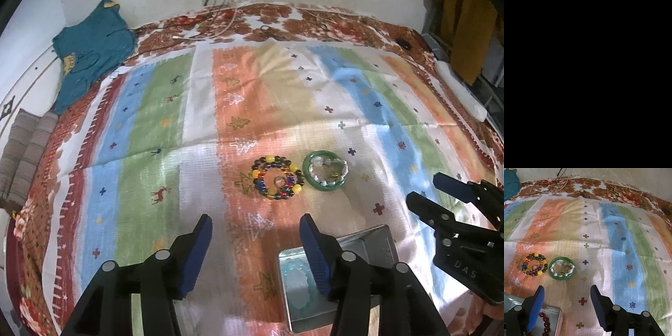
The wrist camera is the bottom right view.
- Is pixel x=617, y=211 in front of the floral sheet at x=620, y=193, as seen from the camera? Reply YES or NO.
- YES.
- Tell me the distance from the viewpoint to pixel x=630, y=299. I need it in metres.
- Roughly 0.25 metres.
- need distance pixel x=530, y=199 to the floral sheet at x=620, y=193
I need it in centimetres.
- Roughly 66 centimetres.
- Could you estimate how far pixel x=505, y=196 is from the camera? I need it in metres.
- Roughly 0.57 metres.
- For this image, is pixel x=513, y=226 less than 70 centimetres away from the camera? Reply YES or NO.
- YES.
